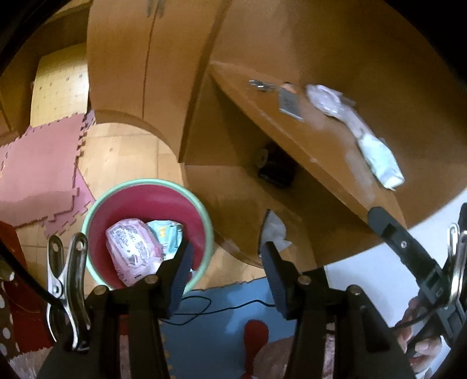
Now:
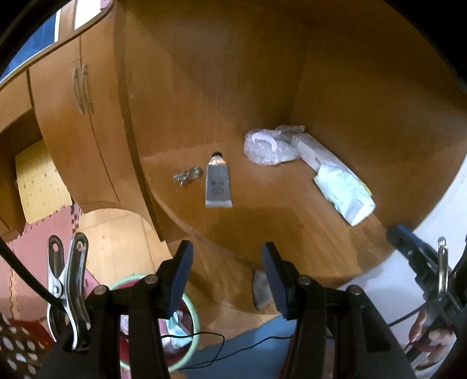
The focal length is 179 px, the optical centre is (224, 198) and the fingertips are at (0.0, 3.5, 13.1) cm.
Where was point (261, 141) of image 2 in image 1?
[326, 92]
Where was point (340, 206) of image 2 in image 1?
[377, 168]
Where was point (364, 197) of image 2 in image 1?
[397, 169]
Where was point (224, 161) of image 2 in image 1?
[293, 91]
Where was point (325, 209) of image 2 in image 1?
[365, 167]
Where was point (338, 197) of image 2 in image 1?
[376, 161]
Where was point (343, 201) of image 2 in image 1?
[380, 165]
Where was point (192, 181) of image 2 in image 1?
[265, 92]
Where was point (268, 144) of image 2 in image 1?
[331, 97]
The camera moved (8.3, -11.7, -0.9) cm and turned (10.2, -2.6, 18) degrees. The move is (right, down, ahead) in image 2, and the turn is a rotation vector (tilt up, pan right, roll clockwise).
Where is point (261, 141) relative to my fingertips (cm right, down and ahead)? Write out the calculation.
In image 1: (326, 92)
Lens distortion: too large to triangulate
Depth ≈ 31.9 cm
Right of the camera ≈ 6.9 cm
Down from the camera ≈ -10.8 cm
Offset = (right, down, depth) - fingertips = (6.9, -10.8, 31.9) - (0.0, 3.5, 13.1) = (6.9, -14.3, 18.8) cm
Between the fingers? no
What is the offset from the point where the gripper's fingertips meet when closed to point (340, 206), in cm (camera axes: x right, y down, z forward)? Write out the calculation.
In image 1: (377, 168)
Lens distortion: too large to triangulate
Depth ≈ 26.0 cm
Right of the camera ≈ 19.8 cm
Down from the camera ≈ 1.3 cm
Offset = (right, down, depth) - fingertips = (19.8, 1.3, 26.0) - (0.0, 3.5, 13.1) = (19.8, -2.2, 12.9) cm
Between the fingers? no
